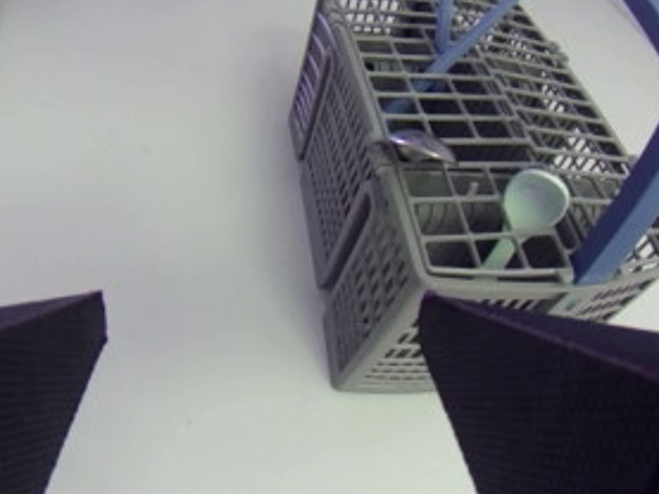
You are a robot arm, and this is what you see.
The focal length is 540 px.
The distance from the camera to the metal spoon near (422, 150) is 19.0 cm.
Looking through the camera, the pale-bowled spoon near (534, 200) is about 19.8 cm away.
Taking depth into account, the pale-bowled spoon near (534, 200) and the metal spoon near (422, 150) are 5.0 cm apart.
